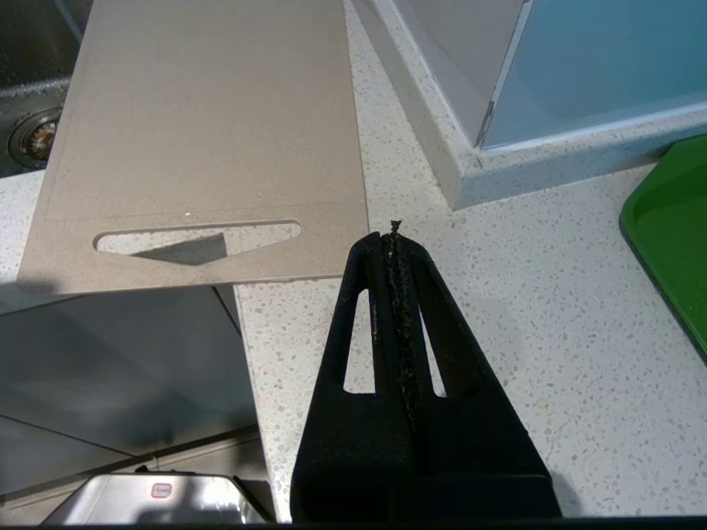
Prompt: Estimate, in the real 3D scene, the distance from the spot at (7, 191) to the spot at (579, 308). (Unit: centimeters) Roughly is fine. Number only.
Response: 43

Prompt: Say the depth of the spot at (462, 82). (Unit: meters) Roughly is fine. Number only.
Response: 0.31

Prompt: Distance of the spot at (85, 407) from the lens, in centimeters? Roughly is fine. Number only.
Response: 57

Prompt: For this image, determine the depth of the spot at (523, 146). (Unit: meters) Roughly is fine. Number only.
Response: 0.33

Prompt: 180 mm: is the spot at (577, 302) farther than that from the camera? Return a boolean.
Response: true

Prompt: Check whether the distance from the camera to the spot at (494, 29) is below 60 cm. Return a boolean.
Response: true

